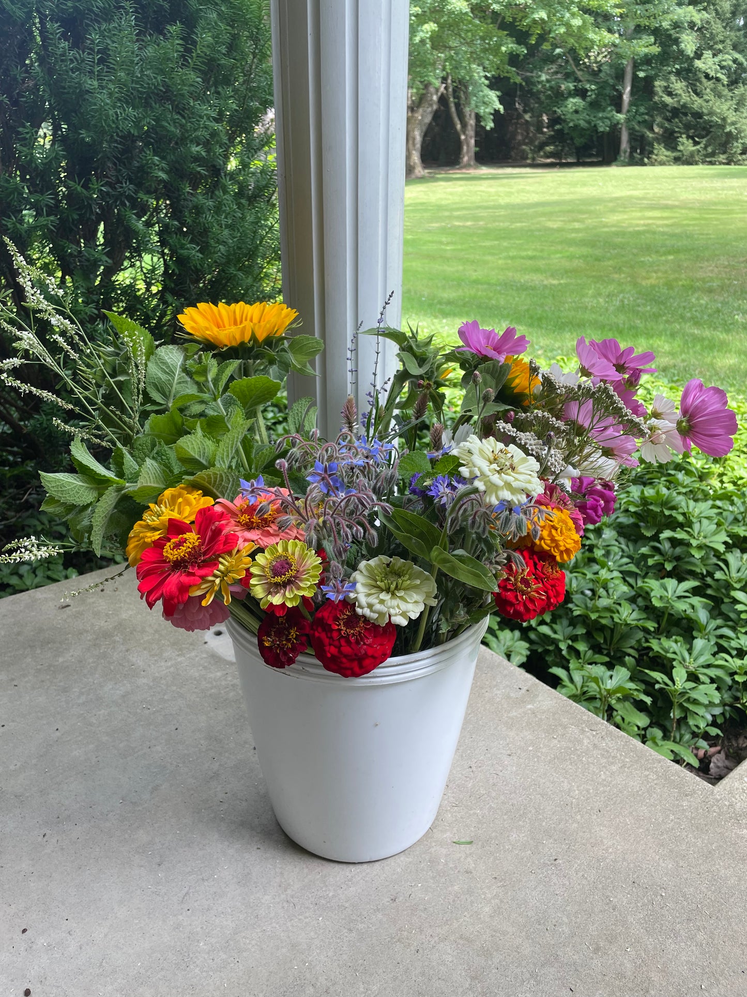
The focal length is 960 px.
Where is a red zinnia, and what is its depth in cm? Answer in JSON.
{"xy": [183, 557], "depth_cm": 81.6}
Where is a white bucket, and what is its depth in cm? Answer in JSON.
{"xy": [356, 743], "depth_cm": 95.6}
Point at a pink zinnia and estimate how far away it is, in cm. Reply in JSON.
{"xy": [258, 519], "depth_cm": 85.9}
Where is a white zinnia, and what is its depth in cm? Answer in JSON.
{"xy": [499, 471], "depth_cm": 79.4}
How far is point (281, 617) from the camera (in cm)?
87.6
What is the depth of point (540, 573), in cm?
92.0
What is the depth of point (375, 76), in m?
1.15
